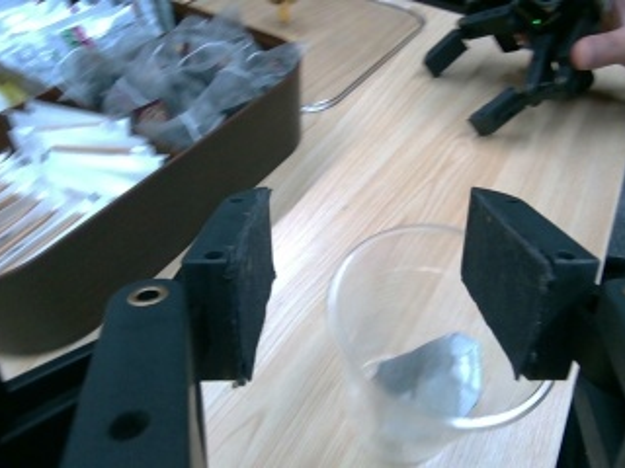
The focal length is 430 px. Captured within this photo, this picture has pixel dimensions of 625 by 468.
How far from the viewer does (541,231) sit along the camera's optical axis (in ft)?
0.279

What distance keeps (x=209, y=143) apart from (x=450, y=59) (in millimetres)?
259

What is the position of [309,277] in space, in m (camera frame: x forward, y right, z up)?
(0.248, -0.001, -0.026)

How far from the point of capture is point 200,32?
31.1 centimetres

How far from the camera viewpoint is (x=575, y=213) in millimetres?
282

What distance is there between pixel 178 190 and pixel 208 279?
0.164m

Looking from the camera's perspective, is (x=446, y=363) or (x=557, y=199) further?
(x=557, y=199)

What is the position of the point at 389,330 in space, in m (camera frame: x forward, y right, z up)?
(0.192, 0.036, -0.044)

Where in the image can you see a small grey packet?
(434, 375)

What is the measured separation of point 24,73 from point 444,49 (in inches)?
12.91

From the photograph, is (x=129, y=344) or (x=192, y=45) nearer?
(x=129, y=344)

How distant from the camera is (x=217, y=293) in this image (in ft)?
0.262

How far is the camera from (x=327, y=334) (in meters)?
0.226

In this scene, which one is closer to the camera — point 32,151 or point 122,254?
point 122,254

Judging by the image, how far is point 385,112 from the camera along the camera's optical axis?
14.05 inches

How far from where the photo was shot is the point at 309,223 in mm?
276

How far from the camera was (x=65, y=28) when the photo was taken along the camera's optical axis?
0.312 meters

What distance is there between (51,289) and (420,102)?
12.09 inches
